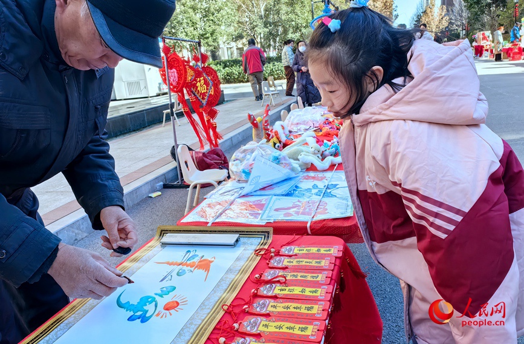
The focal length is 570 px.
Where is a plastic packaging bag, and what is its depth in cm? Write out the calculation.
Pixel: (249, 158)
Endpoints: (229, 165), (286, 155)
Size in the image = √((286 − 229)² + (165 − 155)²) = 58 px
Physical size ≈ 38.0 cm
Distance from the camera = focal length × physical size / size in the image = 570 × 38.0 / 58 = 373.4 cm
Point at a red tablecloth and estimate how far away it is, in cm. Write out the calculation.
Pixel: (301, 226)
Endpoints: (176, 223), (358, 226)
Size in the image = √((358 − 176)² + (226 − 223)²) = 182 px
Physical size ≈ 94.7 cm
Distance from the camera = focal length × physical size / size in the image = 570 × 94.7 / 182 = 296.6 cm
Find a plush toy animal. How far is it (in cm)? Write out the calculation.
Pixel: (318, 161)
Endpoints: (298, 158), (341, 163)
Size in the image = √((341 − 298)² + (163 − 158)²) = 43 px
Physical size ≈ 28.5 cm
Distance from the camera = focal length × physical size / size in the image = 570 × 28.5 / 43 = 377.8 cm
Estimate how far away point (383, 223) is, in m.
2.402
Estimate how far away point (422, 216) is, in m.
2.200
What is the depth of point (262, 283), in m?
2.437
